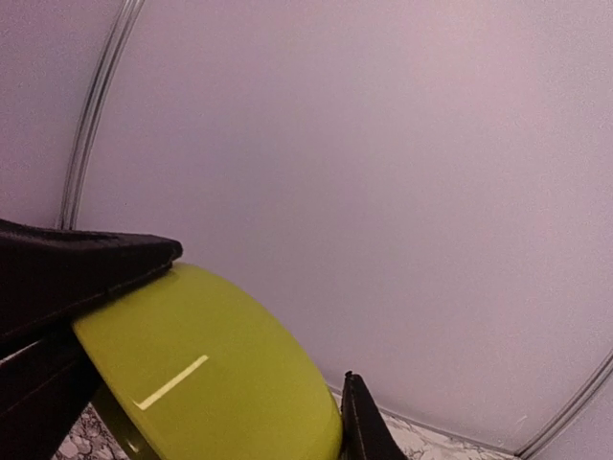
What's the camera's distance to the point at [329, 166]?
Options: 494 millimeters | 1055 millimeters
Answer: 494 millimeters
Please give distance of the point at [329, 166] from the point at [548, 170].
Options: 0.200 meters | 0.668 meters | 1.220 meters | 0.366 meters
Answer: 0.366 meters
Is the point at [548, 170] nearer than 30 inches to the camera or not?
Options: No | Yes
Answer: Yes
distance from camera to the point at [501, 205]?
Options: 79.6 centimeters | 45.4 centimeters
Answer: 45.4 centimeters
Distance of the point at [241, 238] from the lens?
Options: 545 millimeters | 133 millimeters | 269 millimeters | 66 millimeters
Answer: 545 millimeters
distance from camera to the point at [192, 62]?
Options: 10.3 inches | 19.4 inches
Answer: 19.4 inches
